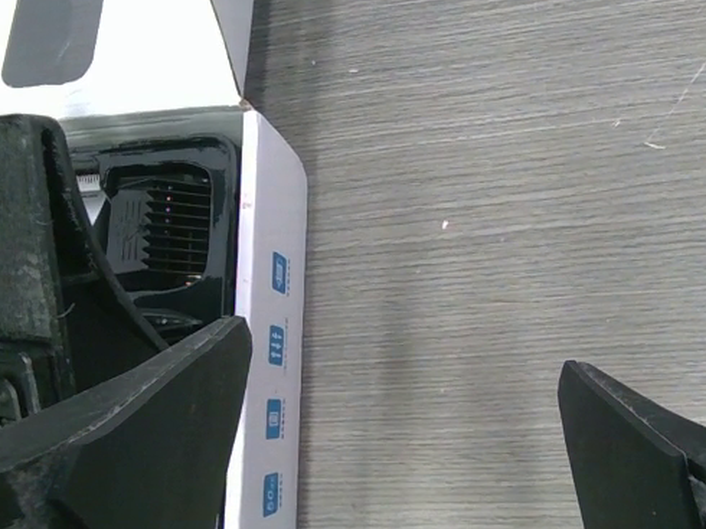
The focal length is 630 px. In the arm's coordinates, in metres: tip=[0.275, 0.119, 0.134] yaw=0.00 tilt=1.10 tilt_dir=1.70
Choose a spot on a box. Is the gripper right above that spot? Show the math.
Box: at (95, 41)
Spot straight below the gripper: (465, 400)
Error right in the image ≈ -0.148 m
Error up in the image ≈ 0.148 m
Image right, in the arm's axes = (cos(yaw), sin(yaw)) = (cos(0.00), sin(0.00)) = (1.000, 0.000)
Image up, in the arm's axes = (-sin(yaw), cos(yaw)) = (0.000, 1.000)
Move = error right × image right + error up × image up = -0.148 × (1.000, 0.000) + 0.148 × (0.000, 1.000) = (-0.148, 0.148) m
Goal = tip + move = (0.275, 0.119) + (-0.148, 0.148) = (0.127, 0.267) m
Length of the move = √((-0.148)² + 0.148²) = 0.209 m
Lined up (within 0.02 m)? 0.209 ≥ 0.02, so no
